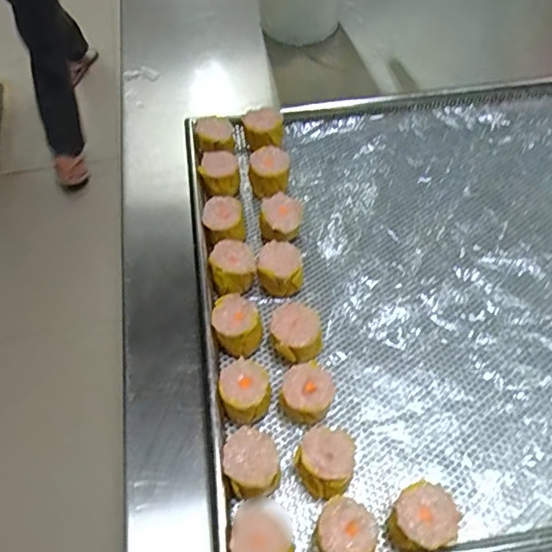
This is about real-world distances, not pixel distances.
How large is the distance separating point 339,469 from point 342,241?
0.666ft

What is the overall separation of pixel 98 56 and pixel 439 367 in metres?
2.373

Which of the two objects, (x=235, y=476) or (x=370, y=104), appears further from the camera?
(x=370, y=104)

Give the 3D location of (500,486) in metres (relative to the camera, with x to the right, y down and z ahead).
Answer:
(0.145, 0.136, 0.352)

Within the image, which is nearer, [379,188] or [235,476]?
[235,476]

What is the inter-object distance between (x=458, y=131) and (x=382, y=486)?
0.356m

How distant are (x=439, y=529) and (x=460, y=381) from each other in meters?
0.119

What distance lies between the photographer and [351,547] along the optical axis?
12.13 inches

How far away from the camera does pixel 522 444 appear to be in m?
0.368

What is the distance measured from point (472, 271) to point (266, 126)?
0.763 feet

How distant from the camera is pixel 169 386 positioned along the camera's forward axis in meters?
0.407

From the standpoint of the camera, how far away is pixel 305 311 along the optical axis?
1.338ft

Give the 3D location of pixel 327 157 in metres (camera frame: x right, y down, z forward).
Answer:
(0.050, -0.116, 0.537)

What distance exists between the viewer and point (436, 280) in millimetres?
450

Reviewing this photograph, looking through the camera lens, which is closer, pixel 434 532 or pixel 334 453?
pixel 434 532

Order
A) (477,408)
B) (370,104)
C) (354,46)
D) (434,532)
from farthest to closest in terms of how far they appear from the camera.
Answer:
(354,46) > (370,104) > (477,408) > (434,532)

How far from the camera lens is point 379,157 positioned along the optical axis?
52.8 cm

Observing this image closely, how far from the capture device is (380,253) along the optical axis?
0.465 metres

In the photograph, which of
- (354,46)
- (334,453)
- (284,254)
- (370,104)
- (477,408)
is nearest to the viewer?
(334,453)

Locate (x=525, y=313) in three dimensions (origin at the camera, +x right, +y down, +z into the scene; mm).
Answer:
(196, 30, 428)

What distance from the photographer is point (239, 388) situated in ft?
1.200

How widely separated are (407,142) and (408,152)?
0.55 inches

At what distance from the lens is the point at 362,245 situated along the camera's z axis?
0.470 metres
